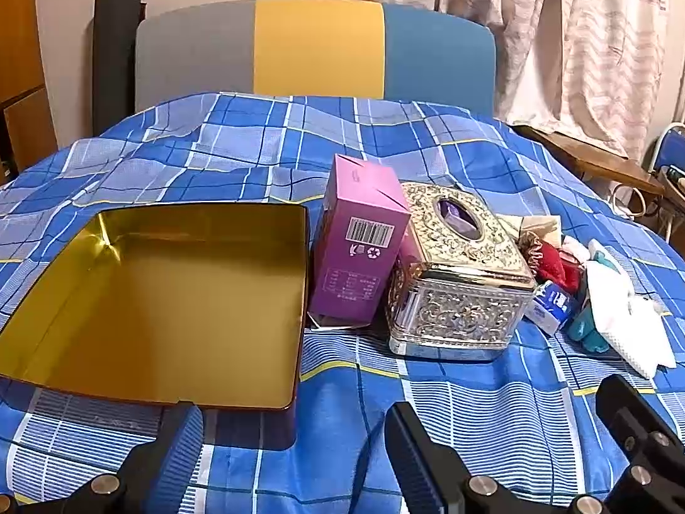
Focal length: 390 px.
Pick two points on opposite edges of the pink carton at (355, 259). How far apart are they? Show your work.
Real span ~ 14.7 cm
Edge pixels: (344, 319), (375, 162)
Span in pixels = sqrt((375 - 344)**2 + (319 - 162)**2) = 160 px
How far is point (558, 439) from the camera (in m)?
0.262
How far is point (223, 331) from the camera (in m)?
0.359
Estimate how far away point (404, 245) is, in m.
0.304
